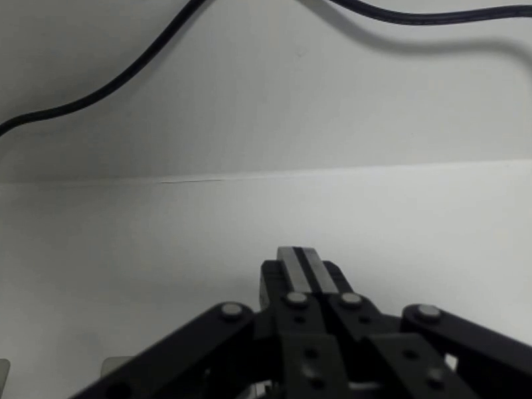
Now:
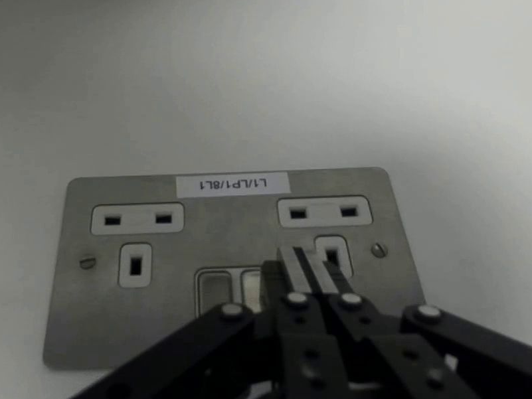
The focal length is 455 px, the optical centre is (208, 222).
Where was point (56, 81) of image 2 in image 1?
[96, 272]
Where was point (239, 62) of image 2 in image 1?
[232, 253]
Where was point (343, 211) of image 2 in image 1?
hidden
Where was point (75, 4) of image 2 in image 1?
[111, 206]
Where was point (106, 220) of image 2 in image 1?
hidden
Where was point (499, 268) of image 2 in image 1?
out of view
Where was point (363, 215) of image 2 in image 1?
hidden
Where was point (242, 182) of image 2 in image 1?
hidden
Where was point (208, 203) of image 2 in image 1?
hidden
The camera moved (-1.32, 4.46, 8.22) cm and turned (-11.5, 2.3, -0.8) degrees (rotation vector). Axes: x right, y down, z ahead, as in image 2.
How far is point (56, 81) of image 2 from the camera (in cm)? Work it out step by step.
In image 1: (96, 272)
Lens distortion: small
Without the rotation = (96, 272) rotated by (11.5, -2.3, 0.8) degrees = (77, 179)
Disparity in y = 179 − 81 = 98 px
Pixels from centre = 179 − 222 = -43 px
Depth = (focal length × move down − pixels from centre × move ahead) / disparity = (455 × 4.46 − (-43) × 8.22) / 98 = (2029.3 − (-353.46)) / 98 = 2382.76 / 98 = 24.3 cm
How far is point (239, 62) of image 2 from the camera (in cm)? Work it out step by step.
In image 1: (232, 253)
Lens distortion: small
Without the rotation = (232, 253) rotated by (11.5, -2.3, 0.8) degrees = (214, 161)
Disparity in y = 161 − 62 = 99 px
Pixels from centre = 161 − 222 = -61 px
Depth = (focal length × move down − pixels from centre × move ahead) / disparity = (455 × 4.46 − (-61) × 8.22) / 99 = (2029.3 − (-501.42)) / 99 = 2530.72 / 99 = 25.6 cm
